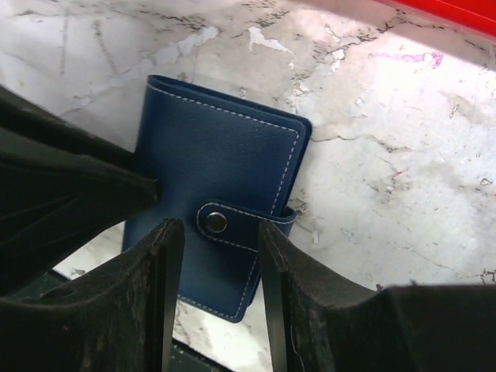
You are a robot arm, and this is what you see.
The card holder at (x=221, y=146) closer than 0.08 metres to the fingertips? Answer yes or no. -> Yes.
